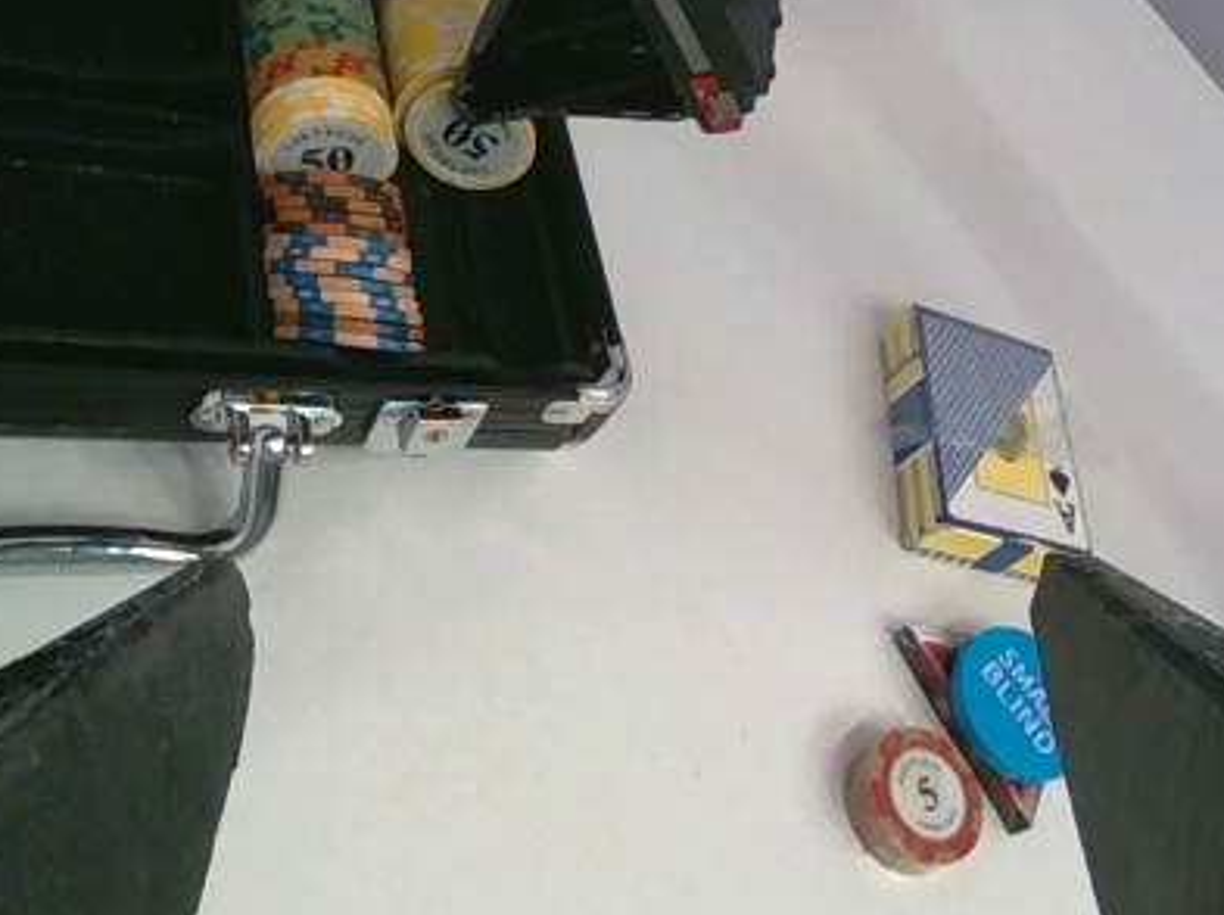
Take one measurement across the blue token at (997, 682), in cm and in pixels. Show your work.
True size ≈ 4.7 cm
Endpoints: (987, 630), (1017, 780)
Size in pixels = √((1017 − 987)² + (780 − 630)²) = 153 px
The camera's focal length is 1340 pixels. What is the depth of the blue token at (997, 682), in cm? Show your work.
Depth = focal length × true size / size in pixels = 1340 × 4.7 / 153 = 41.2 cm
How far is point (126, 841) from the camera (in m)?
0.11
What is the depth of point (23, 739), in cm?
9.6
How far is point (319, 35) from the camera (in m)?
0.38
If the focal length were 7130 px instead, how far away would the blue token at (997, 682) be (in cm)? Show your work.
Depth = focal length × true size / size in pixels = 7130 × 4.7 / 153 = 219.0 cm
